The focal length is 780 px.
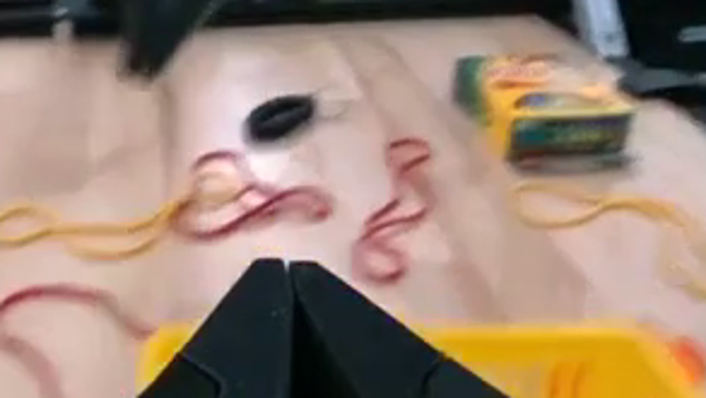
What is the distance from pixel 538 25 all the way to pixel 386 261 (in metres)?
0.393

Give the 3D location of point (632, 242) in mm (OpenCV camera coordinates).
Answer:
(131, 20, 403)

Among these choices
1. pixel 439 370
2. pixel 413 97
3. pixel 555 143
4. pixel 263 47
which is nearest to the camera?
pixel 439 370

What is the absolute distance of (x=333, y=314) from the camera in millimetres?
88

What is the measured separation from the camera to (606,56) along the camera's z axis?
2.064ft

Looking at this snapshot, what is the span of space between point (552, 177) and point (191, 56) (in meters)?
0.290

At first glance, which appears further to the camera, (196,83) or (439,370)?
(196,83)

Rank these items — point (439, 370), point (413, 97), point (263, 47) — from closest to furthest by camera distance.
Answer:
1. point (439, 370)
2. point (413, 97)
3. point (263, 47)

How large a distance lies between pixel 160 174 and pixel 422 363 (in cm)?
37.3

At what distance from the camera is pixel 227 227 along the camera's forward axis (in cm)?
38.8

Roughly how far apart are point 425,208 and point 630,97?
0.722 feet

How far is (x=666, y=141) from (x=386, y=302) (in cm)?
24.9

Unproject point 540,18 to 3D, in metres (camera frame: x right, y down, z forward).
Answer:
(0.160, -0.159, 0.714)

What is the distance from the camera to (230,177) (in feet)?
1.424

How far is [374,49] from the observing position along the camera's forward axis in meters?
0.623

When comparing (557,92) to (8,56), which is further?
(8,56)

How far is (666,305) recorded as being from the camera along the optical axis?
1.188 feet

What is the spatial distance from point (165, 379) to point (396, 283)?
0.962 ft

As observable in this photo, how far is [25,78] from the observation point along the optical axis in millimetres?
543

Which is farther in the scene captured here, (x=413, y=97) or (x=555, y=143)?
(x=413, y=97)

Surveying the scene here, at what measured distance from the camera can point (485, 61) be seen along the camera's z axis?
0.532m

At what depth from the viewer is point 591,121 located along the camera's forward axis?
46.9 centimetres

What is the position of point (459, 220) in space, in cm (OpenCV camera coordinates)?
(5.1, 1.1, 41.0)
